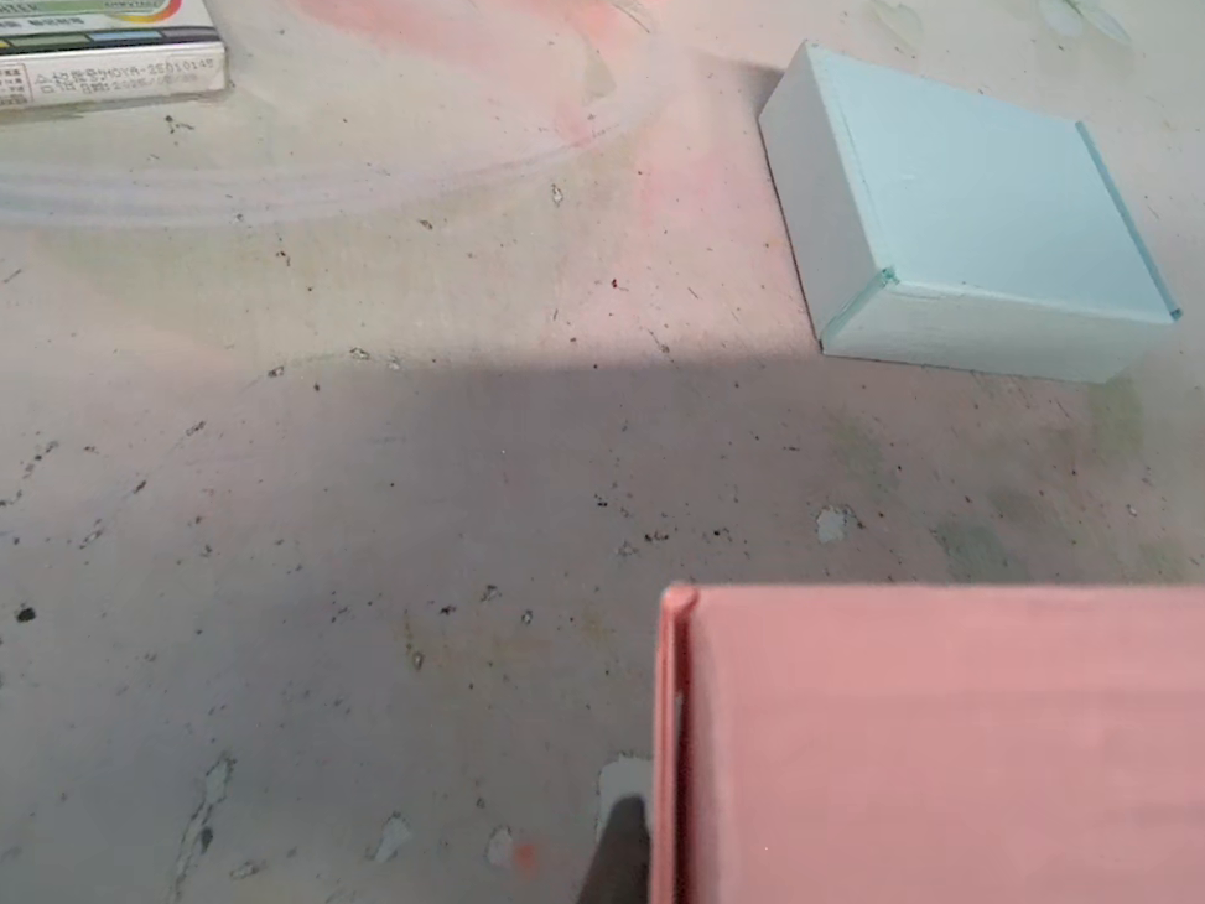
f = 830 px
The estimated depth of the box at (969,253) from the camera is 29.8 cm.
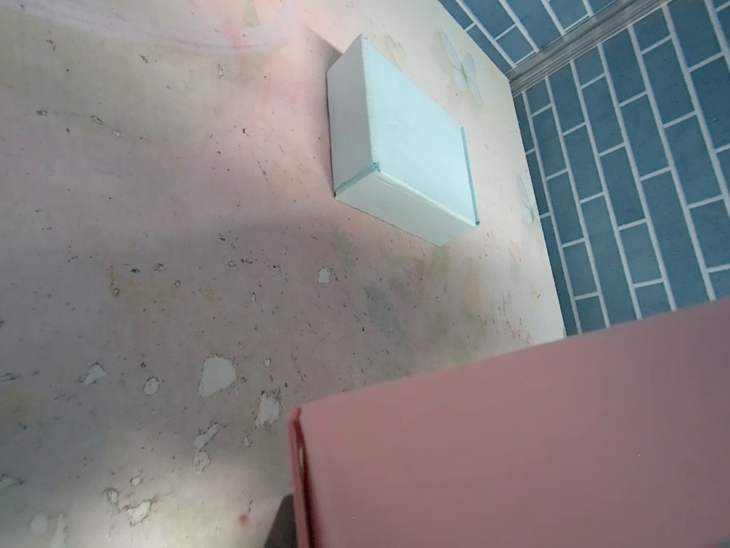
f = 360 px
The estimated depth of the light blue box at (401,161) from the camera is 26.8 cm.
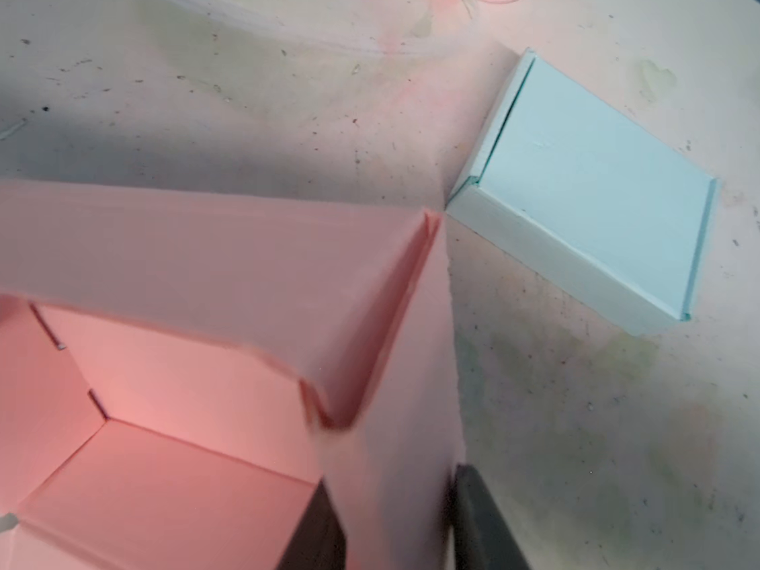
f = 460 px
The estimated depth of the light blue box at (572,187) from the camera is 27.3 cm.
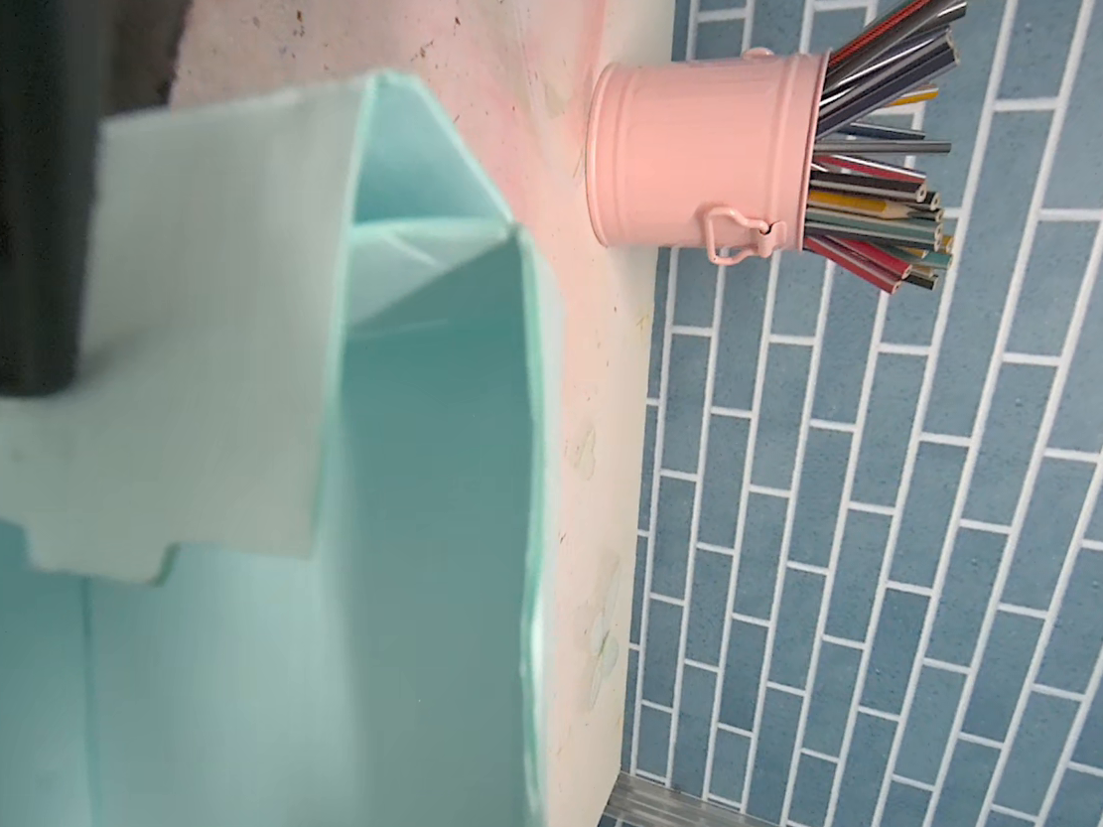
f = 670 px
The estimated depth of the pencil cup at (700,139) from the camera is 35.0 cm.
